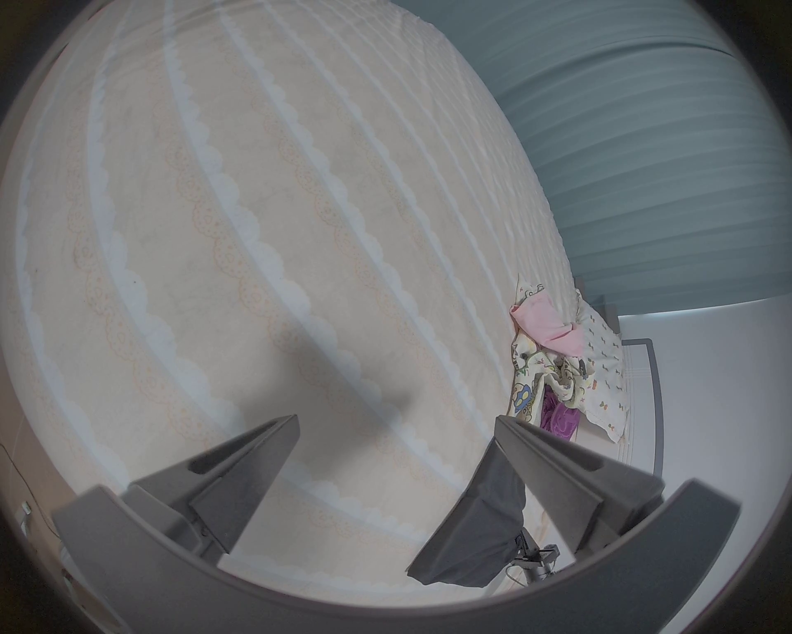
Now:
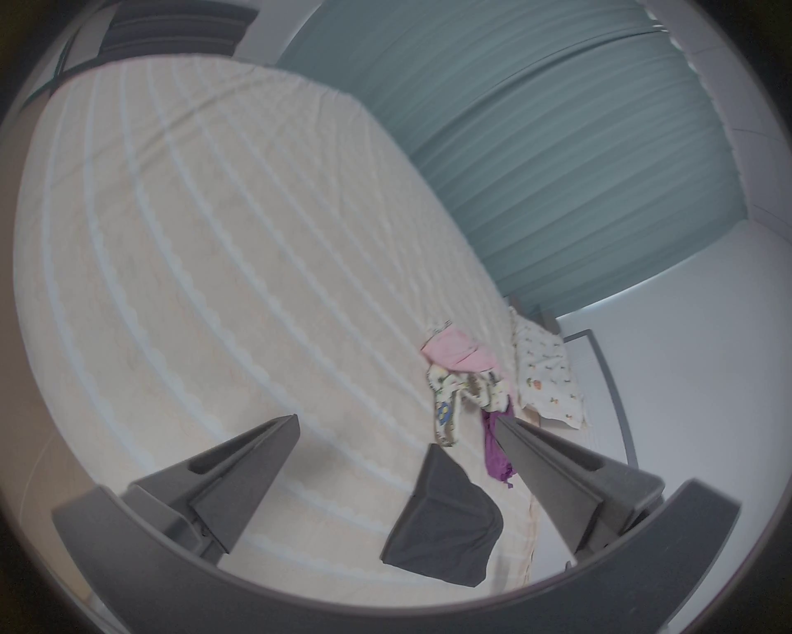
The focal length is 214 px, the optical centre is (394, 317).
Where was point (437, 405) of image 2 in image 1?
[516, 387]
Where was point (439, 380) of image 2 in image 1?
[524, 356]
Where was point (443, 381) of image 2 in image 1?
[529, 358]
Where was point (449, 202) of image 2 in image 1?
[532, 158]
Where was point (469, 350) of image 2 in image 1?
[566, 327]
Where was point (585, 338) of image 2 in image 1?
[644, 347]
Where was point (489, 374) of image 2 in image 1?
[579, 363]
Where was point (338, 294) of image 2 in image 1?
[430, 206]
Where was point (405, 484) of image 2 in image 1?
[462, 484]
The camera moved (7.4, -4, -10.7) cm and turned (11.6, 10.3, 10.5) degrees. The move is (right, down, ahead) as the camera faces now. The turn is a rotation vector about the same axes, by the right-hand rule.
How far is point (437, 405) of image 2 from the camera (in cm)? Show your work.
Same point in image 1: (516, 387)
Lens distortion: too large to triangulate
Estimated depth: about 41.7 cm
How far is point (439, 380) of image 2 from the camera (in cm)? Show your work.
Same point in image 1: (524, 356)
Lens distortion: too large to triangulate
Estimated depth: about 44.2 cm
